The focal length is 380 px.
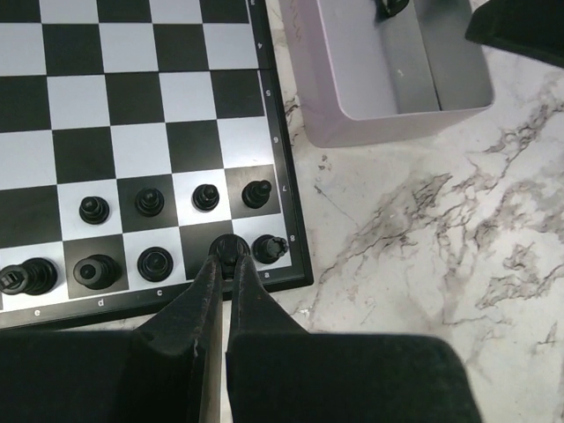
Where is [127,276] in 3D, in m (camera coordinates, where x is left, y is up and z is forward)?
(0.086, -0.036, 0.205)

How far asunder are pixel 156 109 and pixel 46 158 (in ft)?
0.222

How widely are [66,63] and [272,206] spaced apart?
5.81 inches

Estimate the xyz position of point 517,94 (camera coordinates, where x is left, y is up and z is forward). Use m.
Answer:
(-0.197, 0.098, 0.338)

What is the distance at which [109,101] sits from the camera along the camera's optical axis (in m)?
0.216

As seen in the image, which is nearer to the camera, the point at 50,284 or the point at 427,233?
the point at 50,284

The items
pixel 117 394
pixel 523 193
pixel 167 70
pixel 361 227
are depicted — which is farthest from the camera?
pixel 523 193

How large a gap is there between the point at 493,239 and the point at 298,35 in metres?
0.212

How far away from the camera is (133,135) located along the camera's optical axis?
8.54 inches

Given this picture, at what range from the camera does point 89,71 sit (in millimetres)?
214

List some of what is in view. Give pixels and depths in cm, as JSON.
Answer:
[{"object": "board", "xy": [75, 101], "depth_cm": 20.9}]

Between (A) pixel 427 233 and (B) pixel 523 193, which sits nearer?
(A) pixel 427 233

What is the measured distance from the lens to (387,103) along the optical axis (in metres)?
0.293

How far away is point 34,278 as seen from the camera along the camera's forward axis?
0.170 meters

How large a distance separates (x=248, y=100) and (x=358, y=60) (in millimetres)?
101

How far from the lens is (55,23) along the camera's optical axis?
212mm

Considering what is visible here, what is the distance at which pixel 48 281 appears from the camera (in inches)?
7.36

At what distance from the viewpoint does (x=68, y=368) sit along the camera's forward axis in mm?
31
